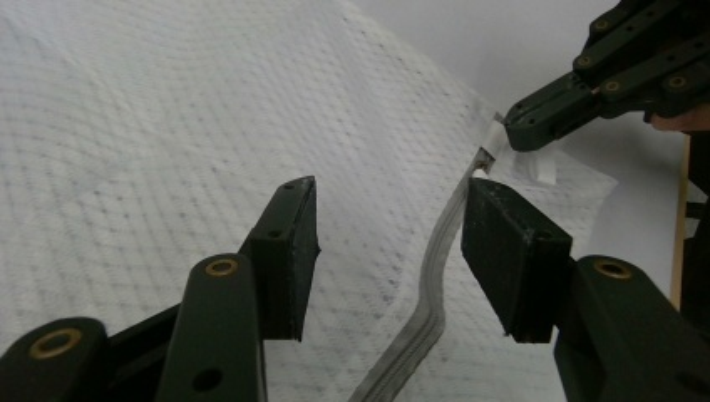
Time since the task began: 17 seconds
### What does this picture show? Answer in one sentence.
Dark robotic grippers are working at a grey strip on a piece of white patterned fabric.

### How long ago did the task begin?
17 seconds ago

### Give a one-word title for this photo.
Robotics

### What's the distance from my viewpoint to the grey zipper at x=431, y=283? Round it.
~16 cm.

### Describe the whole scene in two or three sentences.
A white, sheer-looking fabric with a crisscross pattern is spread over a pale surface, with a grey zipper-like strip running along it. Two dark gripper jaws reach in from the bottom of the view. Another dark gripper reaches in from the upper right and touches the end of the strip.

